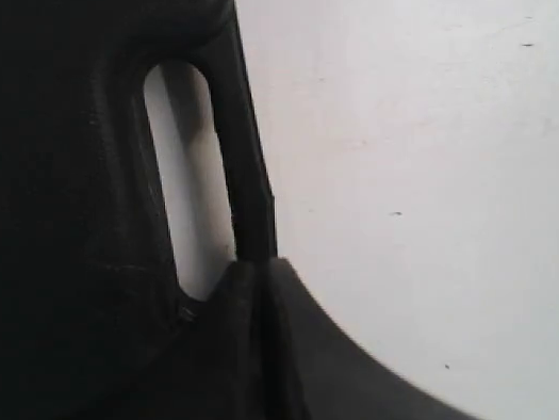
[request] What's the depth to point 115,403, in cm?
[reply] Close to 6.3 cm.
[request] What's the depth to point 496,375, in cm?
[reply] Close to 24.9 cm.
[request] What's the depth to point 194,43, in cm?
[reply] Close to 15.7 cm.
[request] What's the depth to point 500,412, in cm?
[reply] Close to 25.3 cm.
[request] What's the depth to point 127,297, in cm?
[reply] Close to 16.6 cm.
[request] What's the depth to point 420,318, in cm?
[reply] Close to 23.9 cm.
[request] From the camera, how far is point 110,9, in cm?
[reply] 14.9 cm, roughly.
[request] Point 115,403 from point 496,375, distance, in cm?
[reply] I'd say 22.6 cm.
